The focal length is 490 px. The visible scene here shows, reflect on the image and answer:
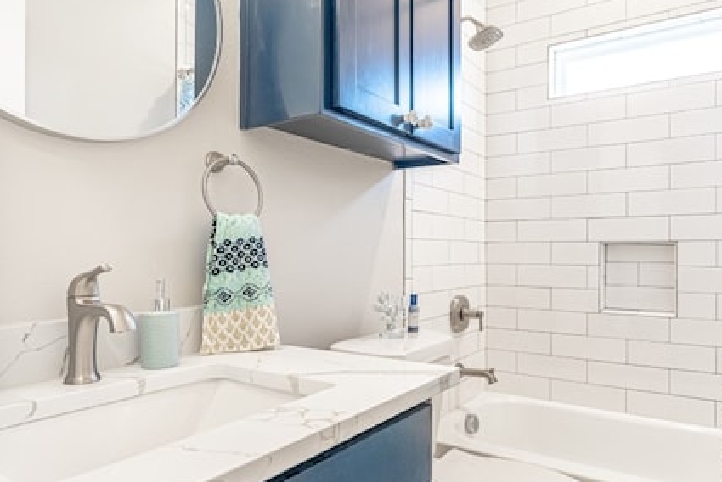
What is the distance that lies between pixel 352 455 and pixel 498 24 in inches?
91.7

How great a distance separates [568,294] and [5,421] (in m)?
2.07

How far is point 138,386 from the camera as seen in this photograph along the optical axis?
2.78 ft

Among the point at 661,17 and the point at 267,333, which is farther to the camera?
the point at 661,17

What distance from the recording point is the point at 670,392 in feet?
6.34

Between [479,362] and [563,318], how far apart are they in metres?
0.45

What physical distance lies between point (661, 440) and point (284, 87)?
1927mm

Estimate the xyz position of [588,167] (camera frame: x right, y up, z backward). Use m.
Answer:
(1.02, 0.33, -2.16)

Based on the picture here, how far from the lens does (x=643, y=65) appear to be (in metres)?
2.10

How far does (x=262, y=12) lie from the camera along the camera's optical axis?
118 cm

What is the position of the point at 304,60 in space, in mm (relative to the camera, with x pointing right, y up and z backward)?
(-118, 390, -1094)

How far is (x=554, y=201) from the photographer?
225 cm

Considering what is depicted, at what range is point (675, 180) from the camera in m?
1.95

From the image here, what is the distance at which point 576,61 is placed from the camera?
2259mm

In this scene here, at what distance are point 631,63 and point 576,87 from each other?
24 centimetres

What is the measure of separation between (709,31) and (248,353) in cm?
218

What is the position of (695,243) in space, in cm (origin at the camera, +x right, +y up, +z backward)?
(135, -1, -190)

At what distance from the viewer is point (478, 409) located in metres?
2.10

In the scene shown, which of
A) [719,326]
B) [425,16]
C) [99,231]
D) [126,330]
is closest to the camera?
[126,330]

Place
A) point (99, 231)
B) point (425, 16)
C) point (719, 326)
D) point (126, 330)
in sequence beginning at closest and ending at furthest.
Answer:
point (126, 330)
point (99, 231)
point (425, 16)
point (719, 326)

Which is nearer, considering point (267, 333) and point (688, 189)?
point (267, 333)

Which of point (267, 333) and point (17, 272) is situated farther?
point (267, 333)

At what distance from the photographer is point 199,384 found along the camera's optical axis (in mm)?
937
